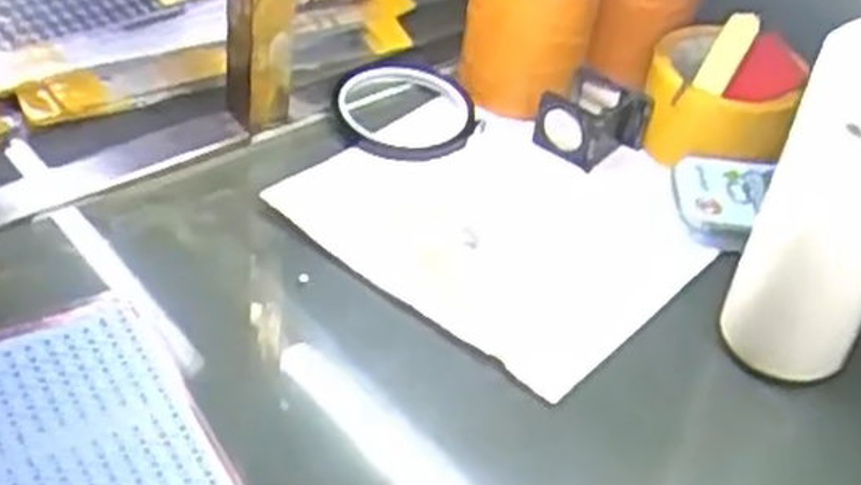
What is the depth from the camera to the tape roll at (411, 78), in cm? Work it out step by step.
Edges: (332, 107), (476, 107)
Physical size across the line of sight ~ 9.4 cm
Size in the image = 476 - 332 = 144 px
Focal length ~ 1170 px
Depth = focal length * physical size / size in the image = 1170 * 9.4 / 144 = 76.4 cm
